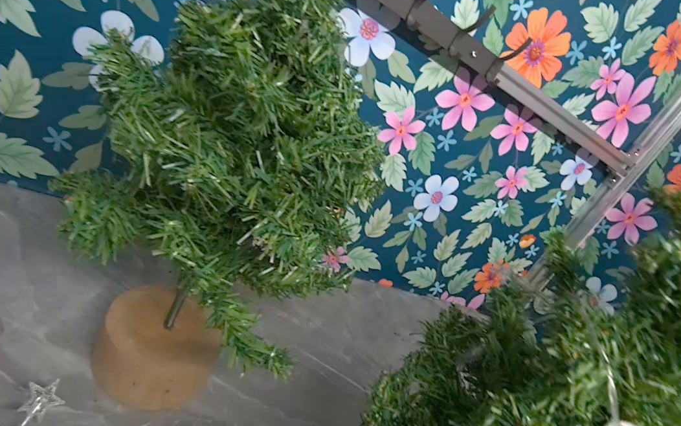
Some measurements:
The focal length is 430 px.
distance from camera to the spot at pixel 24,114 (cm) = 55
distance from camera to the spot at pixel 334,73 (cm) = 32
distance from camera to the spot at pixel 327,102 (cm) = 31
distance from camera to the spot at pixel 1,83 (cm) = 53
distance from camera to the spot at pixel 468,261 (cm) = 87
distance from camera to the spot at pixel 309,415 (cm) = 49
